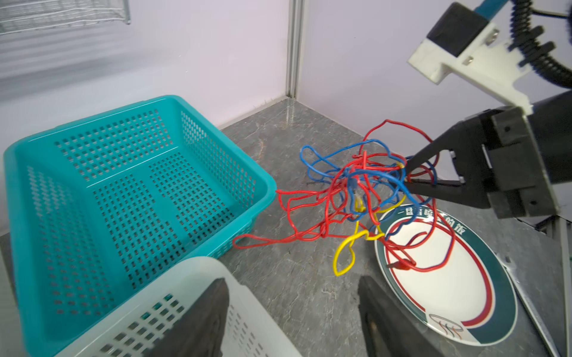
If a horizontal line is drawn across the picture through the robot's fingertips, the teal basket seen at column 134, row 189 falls above it.
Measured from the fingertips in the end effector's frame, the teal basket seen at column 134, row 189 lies 29.9 cm left, 10.9 cm down and 28.0 cm forward.
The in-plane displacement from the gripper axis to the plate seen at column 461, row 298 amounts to 25.8 cm right and 19.8 cm down.
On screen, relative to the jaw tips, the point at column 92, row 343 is lower.
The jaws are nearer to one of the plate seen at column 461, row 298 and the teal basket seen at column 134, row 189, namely the plate.
